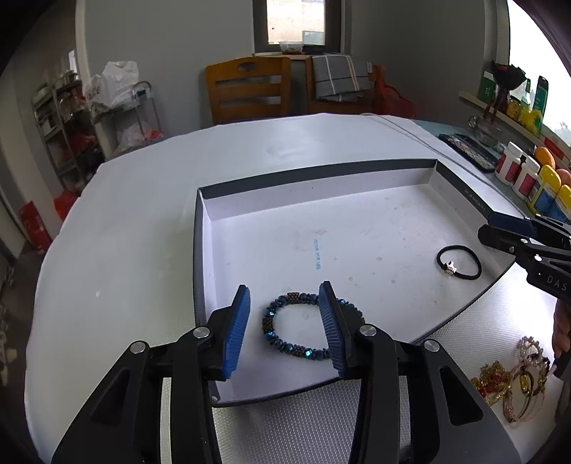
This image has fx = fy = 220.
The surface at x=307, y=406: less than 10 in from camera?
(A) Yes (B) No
(A)
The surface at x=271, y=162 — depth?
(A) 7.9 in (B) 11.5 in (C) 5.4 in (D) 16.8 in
(B)
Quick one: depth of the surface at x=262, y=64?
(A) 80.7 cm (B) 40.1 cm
(A)
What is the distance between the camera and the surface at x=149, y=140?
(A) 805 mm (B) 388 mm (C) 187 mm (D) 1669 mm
(A)
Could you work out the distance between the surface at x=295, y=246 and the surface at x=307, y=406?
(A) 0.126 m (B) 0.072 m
(A)
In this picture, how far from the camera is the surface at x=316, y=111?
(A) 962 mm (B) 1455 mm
(A)
